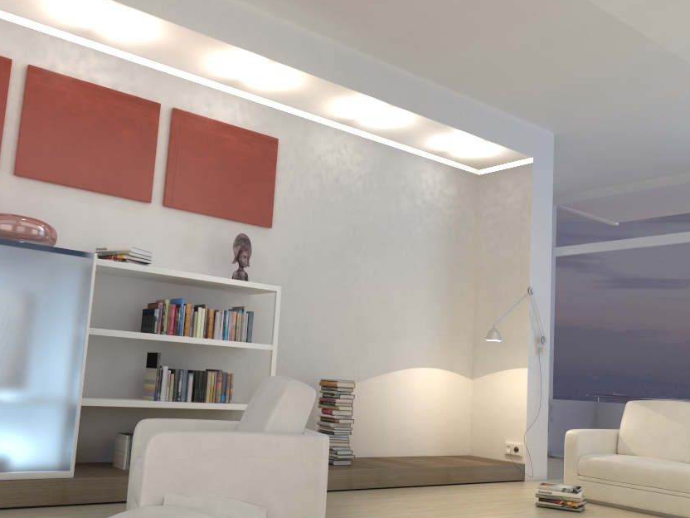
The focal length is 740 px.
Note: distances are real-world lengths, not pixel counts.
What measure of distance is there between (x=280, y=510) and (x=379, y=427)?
3.53m

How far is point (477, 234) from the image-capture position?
26.4 feet

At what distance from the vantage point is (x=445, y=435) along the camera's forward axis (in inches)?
294

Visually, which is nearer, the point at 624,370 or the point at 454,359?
the point at 454,359

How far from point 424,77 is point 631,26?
1796mm

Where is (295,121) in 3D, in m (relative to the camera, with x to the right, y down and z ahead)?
(-0.44, -1.23, 6.62)

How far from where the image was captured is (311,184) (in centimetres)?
667

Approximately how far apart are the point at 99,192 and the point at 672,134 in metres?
5.76

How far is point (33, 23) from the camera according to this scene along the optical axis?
521 centimetres

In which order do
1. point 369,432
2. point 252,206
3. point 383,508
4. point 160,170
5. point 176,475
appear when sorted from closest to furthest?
point 176,475, point 383,508, point 160,170, point 252,206, point 369,432

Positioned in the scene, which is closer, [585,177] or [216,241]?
[216,241]

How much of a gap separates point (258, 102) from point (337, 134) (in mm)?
882

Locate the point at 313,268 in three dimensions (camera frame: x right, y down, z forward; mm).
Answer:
(-280, 86, 6598)

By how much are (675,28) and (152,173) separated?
4069 millimetres

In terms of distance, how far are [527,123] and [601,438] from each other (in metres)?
3.22

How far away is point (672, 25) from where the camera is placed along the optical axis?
550cm

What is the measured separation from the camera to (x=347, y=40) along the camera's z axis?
601cm

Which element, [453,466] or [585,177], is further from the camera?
[585,177]

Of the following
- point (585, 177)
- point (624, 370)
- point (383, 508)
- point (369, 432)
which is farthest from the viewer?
point (624, 370)

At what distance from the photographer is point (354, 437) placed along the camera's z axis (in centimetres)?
672

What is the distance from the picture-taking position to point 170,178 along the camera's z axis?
5.74 metres

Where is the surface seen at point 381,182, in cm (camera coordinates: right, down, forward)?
(35, -75, 721)

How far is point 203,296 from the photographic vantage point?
587 centimetres
